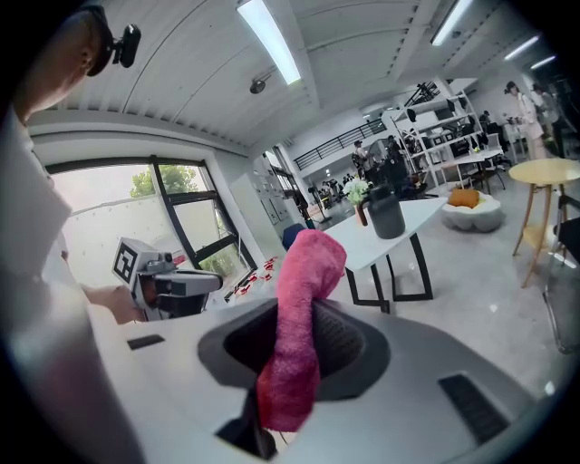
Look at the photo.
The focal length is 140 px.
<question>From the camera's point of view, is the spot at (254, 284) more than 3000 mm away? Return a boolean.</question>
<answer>false</answer>
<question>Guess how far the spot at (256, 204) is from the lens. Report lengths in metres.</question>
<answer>about 2.018 m</answer>
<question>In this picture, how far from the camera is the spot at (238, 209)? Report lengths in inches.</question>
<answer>about 83.7 in</answer>
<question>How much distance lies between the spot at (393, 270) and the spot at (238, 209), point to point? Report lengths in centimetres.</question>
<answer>about 230.0 cm</answer>
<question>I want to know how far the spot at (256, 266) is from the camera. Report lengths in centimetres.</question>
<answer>about 234.9 cm</answer>
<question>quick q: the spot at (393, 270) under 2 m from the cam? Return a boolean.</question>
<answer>true</answer>
